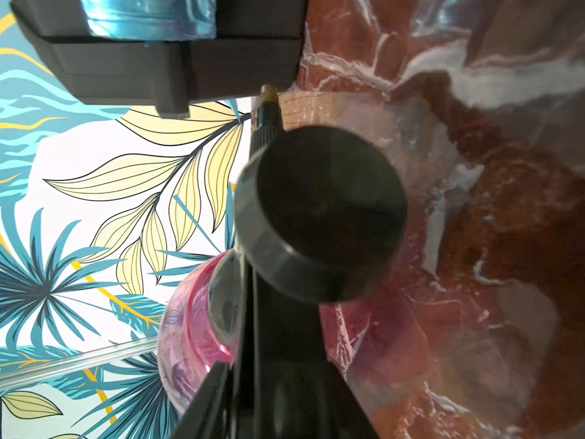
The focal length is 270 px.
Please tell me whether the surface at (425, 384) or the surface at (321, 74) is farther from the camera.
the surface at (321, 74)
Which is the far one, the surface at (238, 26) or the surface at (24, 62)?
the surface at (24, 62)
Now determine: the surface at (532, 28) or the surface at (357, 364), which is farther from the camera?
the surface at (357, 364)
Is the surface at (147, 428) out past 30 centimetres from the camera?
yes
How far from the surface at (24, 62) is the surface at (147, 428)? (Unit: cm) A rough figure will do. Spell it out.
eighty centimetres
